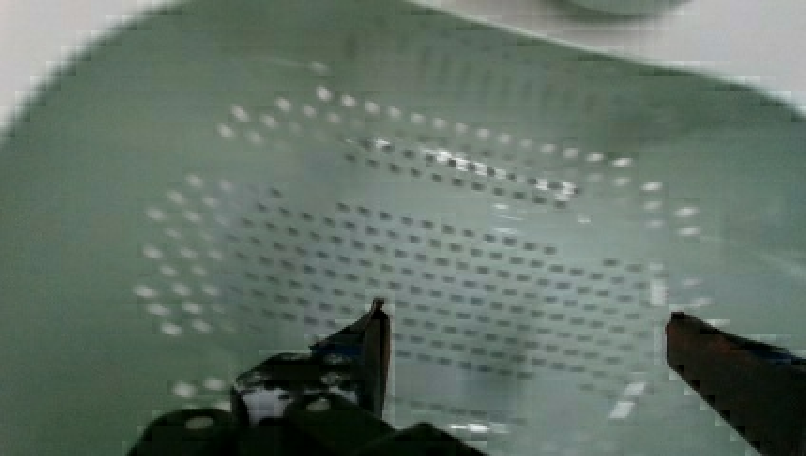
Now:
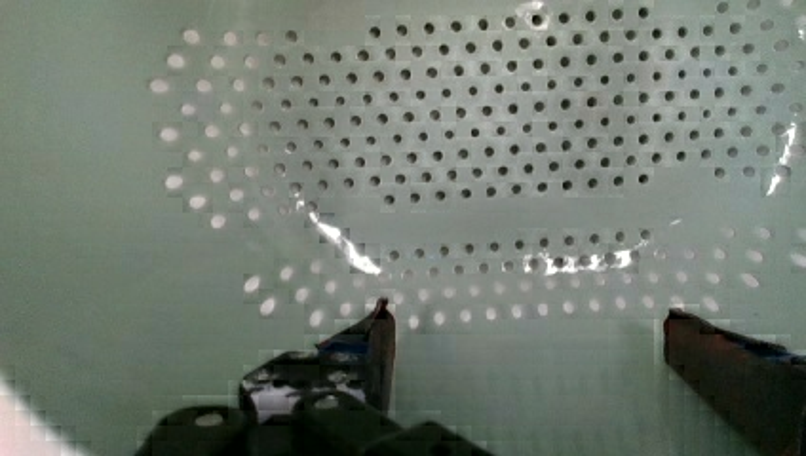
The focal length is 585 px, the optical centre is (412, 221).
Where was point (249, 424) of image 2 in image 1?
on the gripper
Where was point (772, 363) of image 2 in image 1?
on the gripper
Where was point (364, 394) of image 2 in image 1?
on the gripper
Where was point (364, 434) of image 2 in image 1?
on the gripper
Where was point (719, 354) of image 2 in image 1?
on the gripper
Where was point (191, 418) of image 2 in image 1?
on the gripper
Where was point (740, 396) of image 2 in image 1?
on the gripper
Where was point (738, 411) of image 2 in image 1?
on the gripper
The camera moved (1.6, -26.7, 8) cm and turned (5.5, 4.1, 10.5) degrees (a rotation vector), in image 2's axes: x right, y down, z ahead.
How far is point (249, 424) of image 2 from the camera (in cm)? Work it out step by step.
Match in image 1: it moves with the camera, so can't triangulate
Depth by eye ≈ 9.8 cm
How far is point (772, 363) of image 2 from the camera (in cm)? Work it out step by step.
Match in image 1: it moves with the camera, so can't triangulate
Depth by eye ≈ 12.4 cm
